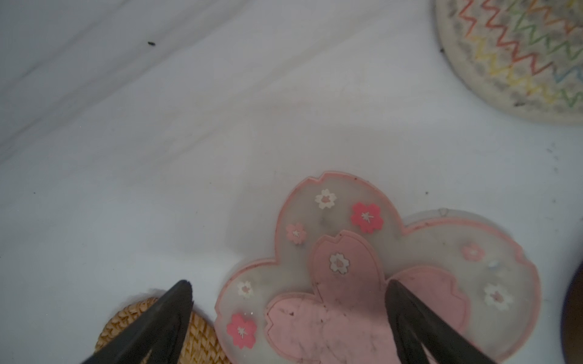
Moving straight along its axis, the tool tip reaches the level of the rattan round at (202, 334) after 1.0 centimetres.
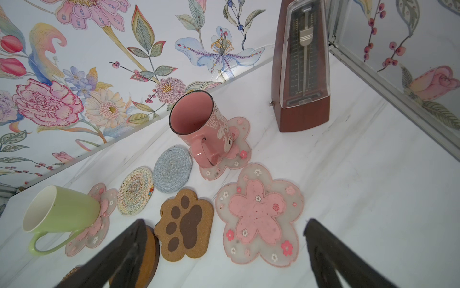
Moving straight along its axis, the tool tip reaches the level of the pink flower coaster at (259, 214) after 12.7 centimetres.
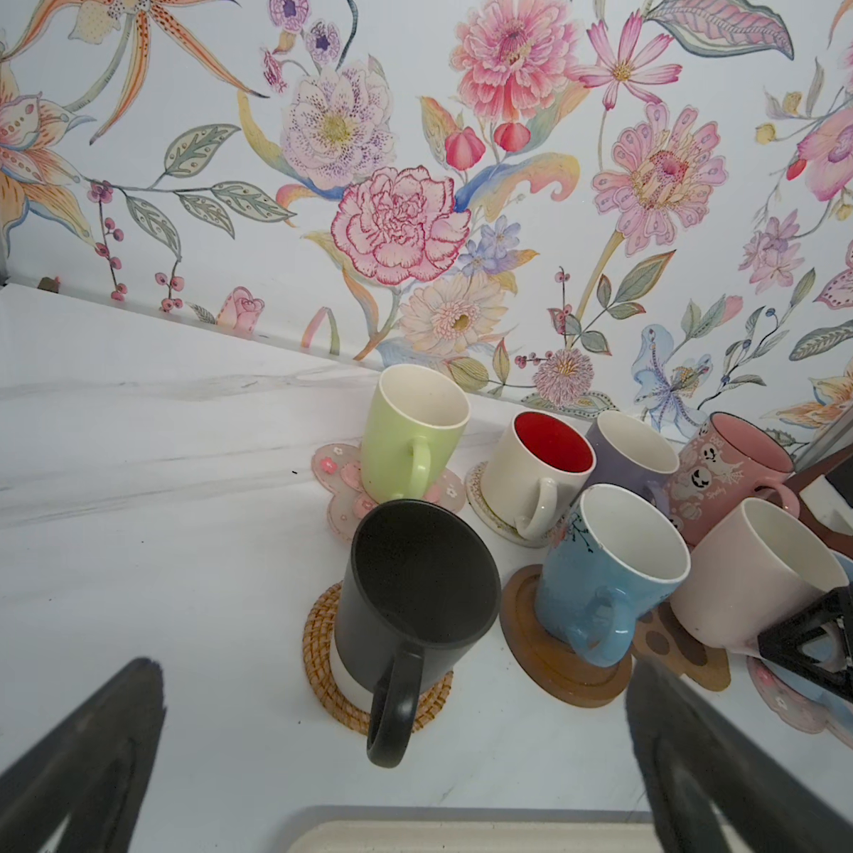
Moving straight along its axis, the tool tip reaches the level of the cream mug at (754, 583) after 19.1 centimetres.
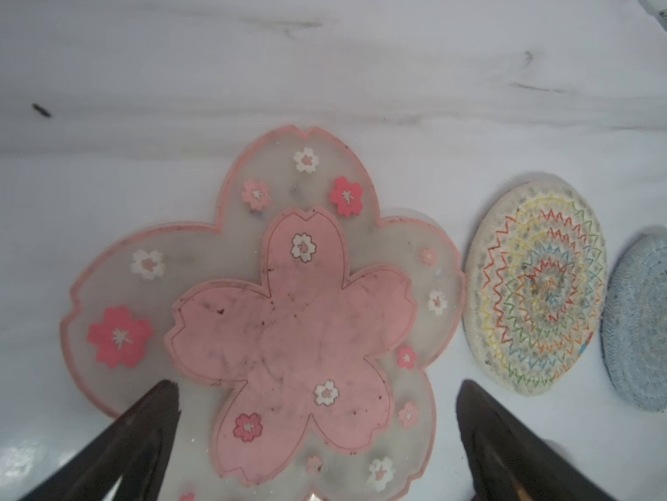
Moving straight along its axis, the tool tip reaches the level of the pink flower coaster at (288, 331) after 2.4 centimetres.
